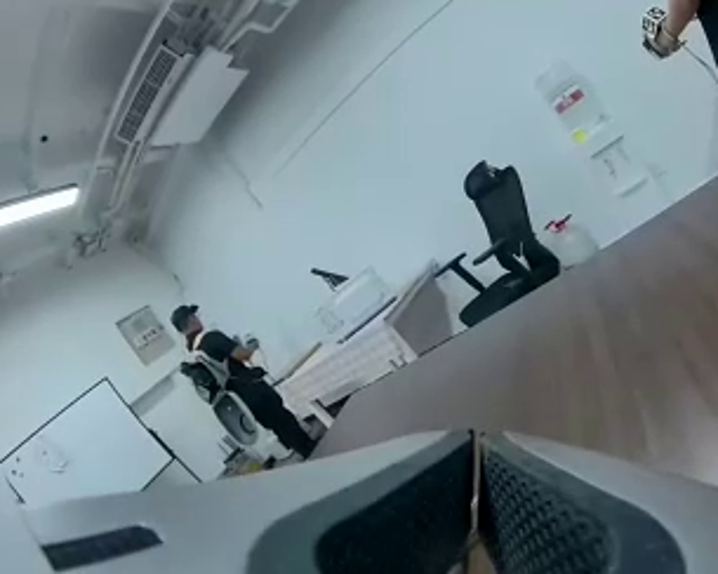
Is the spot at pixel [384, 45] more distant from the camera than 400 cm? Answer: no
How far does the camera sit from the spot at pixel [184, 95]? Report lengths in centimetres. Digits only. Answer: 241.9
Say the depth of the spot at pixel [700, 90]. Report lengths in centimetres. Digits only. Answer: 129.6
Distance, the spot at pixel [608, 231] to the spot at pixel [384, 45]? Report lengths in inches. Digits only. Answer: 80.5
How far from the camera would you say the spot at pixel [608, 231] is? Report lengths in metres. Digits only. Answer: 1.943
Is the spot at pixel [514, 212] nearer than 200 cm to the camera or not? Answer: yes
